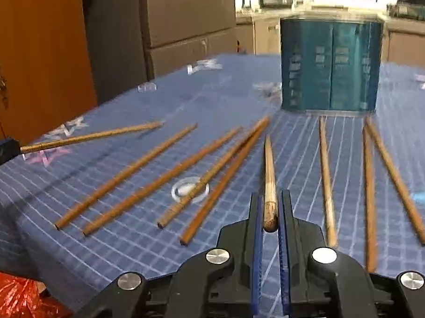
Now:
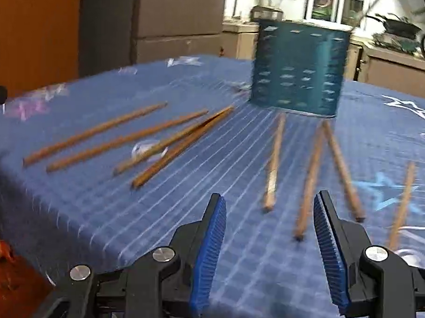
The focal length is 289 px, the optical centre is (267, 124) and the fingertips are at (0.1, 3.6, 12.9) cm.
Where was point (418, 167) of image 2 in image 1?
out of view
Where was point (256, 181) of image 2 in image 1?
[314, 213]
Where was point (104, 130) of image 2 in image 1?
[135, 172]
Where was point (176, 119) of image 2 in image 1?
[211, 144]
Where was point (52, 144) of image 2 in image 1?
[83, 197]
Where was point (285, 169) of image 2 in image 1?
[340, 192]
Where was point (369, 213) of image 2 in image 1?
out of view
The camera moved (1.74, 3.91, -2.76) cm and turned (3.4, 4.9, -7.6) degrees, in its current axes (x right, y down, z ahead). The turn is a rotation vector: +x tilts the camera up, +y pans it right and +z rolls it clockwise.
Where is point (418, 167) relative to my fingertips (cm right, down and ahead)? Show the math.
In image 1: out of view, so can't triangulate
Estimated depth: about 31.2 cm
Right of the camera: about 18.2 cm
Down from the camera: about 5.2 cm
Offset = (right, down, depth) - fingertips = (18.2, 5.2, 31.2) - (0.1, 3.6, 12.9) = (18.1, 1.6, 18.3) cm
Would closing now pinch that exact spot? no
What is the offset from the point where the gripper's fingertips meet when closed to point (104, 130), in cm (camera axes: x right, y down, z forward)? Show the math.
In image 1: (135, 172)
Lens distortion: noticeable, but triangulation still works here
Corrected for the turn = (135, 172) rotated by (-3.4, -4.9, 7.6) degrees = (96, 172)
Shift in y = 172 - 130 = 42 px
Pixels from centre = 172 - 124 = 48 px
Depth = (focal length * move down - pixels from centre * move ahead) / shift = (289 * 3.91 - 48 * (-2.76)) / 42 = (1129.99 - (-132.48)) / 42 = 1262.47 / 42 = 30.1 cm
Right of the camera: about -19.3 cm
Down from the camera: about 0.8 cm
Offset = (right, down, depth) - fingertips = (-19.3, 0.8, 30.1) - (0.1, 3.6, 12.9) = (-19.4, -2.8, 17.2) cm
Would closing now pinch that exact spot? no
